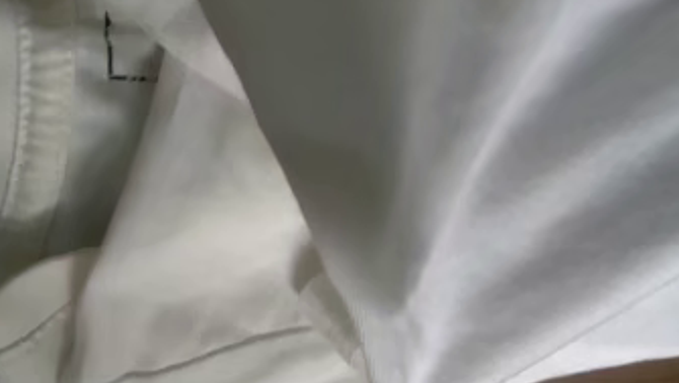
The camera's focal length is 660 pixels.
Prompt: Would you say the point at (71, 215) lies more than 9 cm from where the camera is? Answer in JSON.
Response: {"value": true}

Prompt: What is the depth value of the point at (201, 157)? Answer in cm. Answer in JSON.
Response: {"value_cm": 13.8}

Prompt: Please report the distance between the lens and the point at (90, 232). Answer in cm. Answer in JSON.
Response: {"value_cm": 14.7}

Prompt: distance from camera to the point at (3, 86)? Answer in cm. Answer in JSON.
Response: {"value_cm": 12.9}

